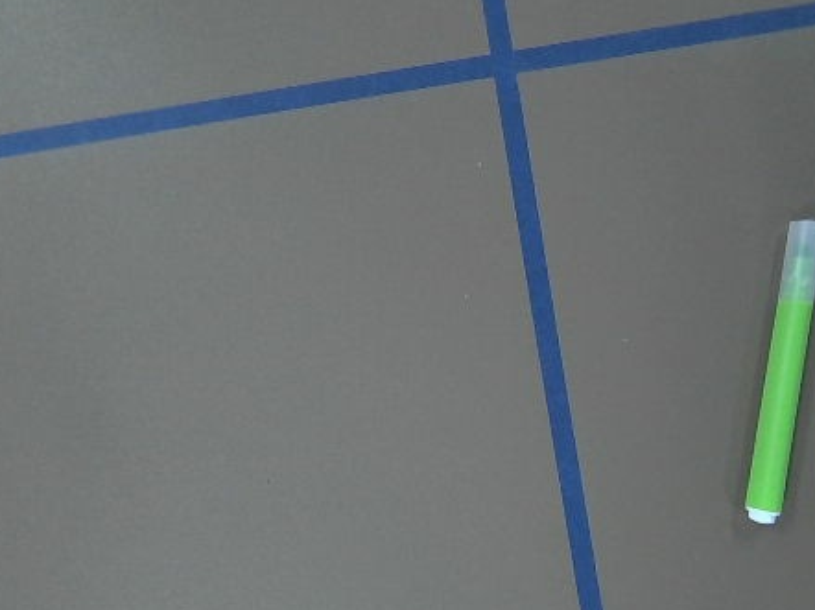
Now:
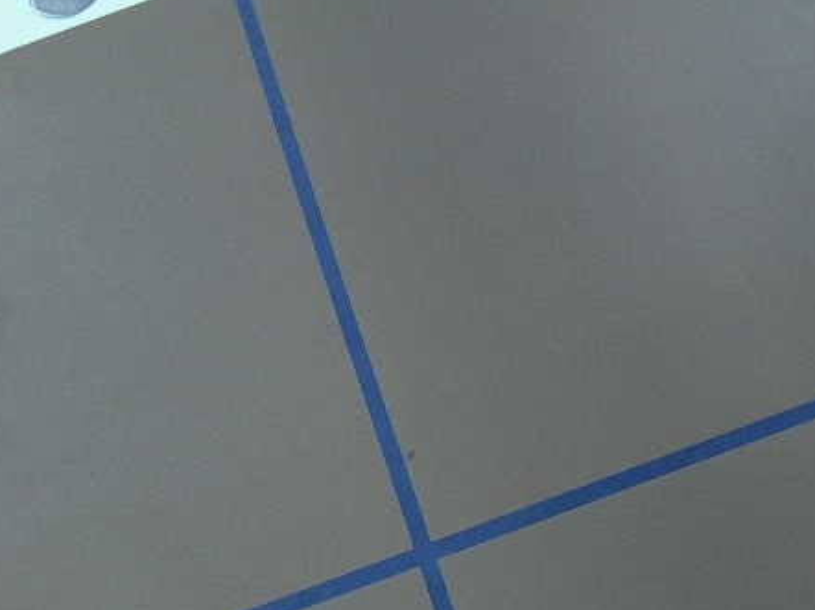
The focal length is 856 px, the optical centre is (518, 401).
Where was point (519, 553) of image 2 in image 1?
[617, 85]
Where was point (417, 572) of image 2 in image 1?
[490, 83]
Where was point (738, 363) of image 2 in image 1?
out of view
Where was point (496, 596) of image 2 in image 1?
[581, 130]
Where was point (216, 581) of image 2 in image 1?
[241, 47]
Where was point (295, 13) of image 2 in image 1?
out of view
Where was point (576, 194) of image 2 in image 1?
out of view
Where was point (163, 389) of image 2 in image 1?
out of view
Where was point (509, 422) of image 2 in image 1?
out of view
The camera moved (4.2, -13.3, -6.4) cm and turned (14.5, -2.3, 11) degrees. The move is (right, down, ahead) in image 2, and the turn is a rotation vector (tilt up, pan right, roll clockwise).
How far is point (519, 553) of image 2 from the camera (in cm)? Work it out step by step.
Match in image 1: (617, 85)
Lens distortion: small
With the camera's turn undone = (617, 85) rotated by (-14.5, 2.3, -11) degrees = (606, 297)
Parallax in y = 297 − 553 = -256 px
Pixels from centre = 297 − 401 = -104 px
Depth = (focal length × move down − pixels from centre × move ahead) / parallax = (856 × (-13.3) − (-104) × (-6.4)) / (-256) = (-11384.8 − 665.6) / (-256) = -12050.4 / (-256) = 47.1 cm
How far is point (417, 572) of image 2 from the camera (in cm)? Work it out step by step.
Match in image 1: (490, 83)
Lens distortion: small
With the camera's turn undone = (490, 83) rotated by (-14.5, 2.3, -11) degrees = (488, 319)
Parallax in y = 319 − 572 = -253 px
Pixels from centre = 319 − 401 = -82 px
Depth = (focal length × move down − pixels from centre × move ahead) / parallax = (856 × (-13.3) − (-82) × (-6.4)) / (-253) = (-11384.8 − 524.8) / (-253) = -11909.6 / (-253) = 47.1 cm
